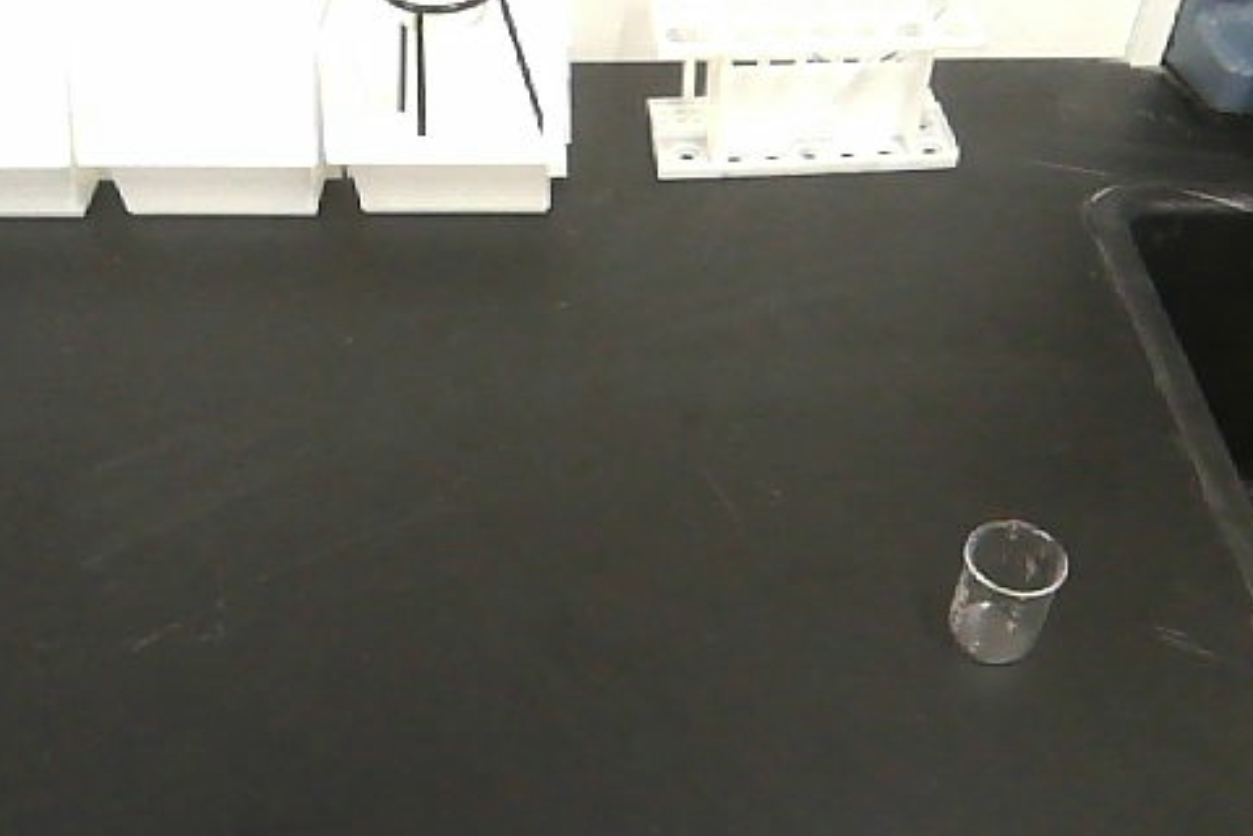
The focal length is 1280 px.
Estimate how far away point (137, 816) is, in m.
0.594
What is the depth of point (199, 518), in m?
0.710
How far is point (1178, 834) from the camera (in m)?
0.585
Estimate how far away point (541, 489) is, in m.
0.727
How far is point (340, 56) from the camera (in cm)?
83.8
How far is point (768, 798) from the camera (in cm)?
59.2
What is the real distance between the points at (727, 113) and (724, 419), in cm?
28.7
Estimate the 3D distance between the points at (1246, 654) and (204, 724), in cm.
52.1
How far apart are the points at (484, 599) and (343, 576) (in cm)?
7.6
